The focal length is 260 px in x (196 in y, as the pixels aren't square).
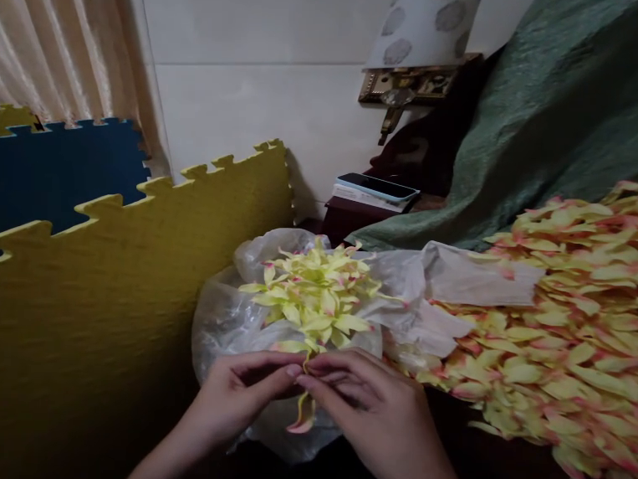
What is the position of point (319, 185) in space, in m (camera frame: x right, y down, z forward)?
(-0.004, -0.196, 0.729)

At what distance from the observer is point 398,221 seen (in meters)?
0.538

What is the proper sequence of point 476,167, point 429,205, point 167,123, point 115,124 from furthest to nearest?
point 167,123, point 115,124, point 429,205, point 476,167

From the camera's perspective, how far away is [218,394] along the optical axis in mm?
221

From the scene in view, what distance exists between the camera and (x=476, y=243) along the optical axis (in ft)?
1.762

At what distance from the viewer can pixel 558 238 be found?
0.401 m

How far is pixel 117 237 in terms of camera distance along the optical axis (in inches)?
9.74

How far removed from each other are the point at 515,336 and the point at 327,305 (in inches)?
9.45

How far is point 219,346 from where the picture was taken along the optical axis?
0.337 m

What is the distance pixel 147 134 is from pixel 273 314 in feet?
2.940

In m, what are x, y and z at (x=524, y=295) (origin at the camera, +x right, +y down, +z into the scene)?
(0.223, 0.083, 0.380)

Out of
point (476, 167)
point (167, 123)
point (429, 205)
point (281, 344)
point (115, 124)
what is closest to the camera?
point (281, 344)

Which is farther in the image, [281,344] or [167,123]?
[167,123]

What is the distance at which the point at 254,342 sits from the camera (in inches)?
14.04

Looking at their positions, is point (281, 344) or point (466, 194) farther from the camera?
point (466, 194)

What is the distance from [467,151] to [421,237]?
0.627 feet

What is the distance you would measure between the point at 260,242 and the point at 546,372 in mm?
404

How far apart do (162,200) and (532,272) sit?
0.459m

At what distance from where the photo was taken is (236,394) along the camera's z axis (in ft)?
0.730

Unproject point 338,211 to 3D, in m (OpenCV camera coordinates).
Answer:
(0.036, -0.083, 0.601)

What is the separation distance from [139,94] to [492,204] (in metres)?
0.975

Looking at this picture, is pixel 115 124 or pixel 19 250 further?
pixel 115 124

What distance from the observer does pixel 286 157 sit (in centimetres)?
68.7
